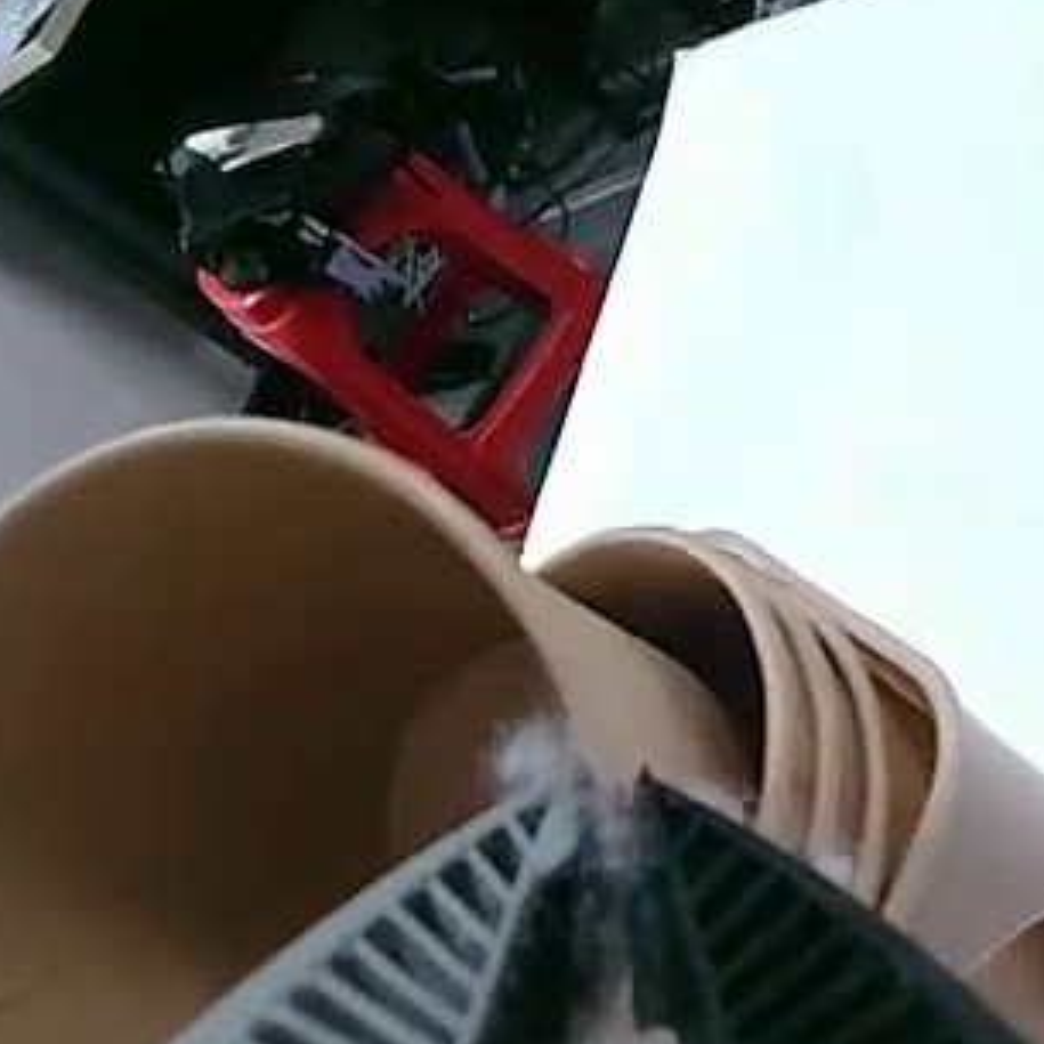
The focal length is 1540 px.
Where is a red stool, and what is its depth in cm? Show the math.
Position in the image: (302, 323)
Opposite edges: (352, 416), (498, 213)
Apparent size = sqrt((498 - 352)^2 + (416 - 213)^2) = 250 px
True size ≈ 29.6 cm
Depth = focal length * true size / apparent size = 1540 * 29.6 / 250 = 182.3 cm
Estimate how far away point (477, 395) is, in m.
2.128
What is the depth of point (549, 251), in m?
1.896
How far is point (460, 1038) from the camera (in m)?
0.100
